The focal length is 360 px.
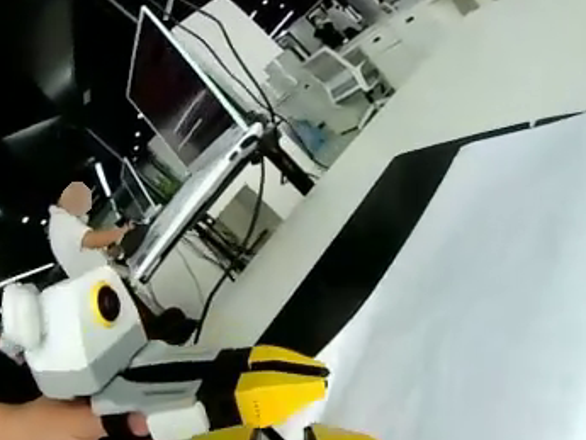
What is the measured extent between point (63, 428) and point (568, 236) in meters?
0.32

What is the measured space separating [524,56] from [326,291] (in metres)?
0.41

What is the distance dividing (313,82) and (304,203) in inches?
124.53

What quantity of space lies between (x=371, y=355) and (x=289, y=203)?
1898mm

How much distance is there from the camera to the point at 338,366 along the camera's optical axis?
221 millimetres

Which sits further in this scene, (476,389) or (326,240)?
(326,240)

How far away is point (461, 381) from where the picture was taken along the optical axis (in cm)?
14.3

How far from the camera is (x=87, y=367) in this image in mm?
163

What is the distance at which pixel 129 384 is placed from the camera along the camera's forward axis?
7.25 inches

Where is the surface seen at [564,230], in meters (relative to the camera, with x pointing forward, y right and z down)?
(0.156, 0.149, -0.001)

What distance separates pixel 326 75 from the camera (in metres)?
3.17

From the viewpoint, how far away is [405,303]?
22.3cm

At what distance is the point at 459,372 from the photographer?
14.8 cm

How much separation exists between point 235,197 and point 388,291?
1880mm

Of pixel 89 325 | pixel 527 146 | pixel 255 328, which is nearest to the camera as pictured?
pixel 89 325

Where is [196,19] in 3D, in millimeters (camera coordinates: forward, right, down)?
(4104, -1214, -2700)

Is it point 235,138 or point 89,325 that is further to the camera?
point 235,138

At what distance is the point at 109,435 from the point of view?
0.589 ft

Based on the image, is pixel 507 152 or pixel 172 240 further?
pixel 172 240

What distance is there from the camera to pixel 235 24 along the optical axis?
165.22 inches

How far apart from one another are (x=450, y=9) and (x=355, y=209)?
266.4 centimetres

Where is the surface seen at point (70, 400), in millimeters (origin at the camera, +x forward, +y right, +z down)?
(177, -144, 111)

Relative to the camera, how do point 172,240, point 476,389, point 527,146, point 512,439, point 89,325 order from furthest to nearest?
point 172,240 > point 527,146 > point 89,325 > point 476,389 > point 512,439
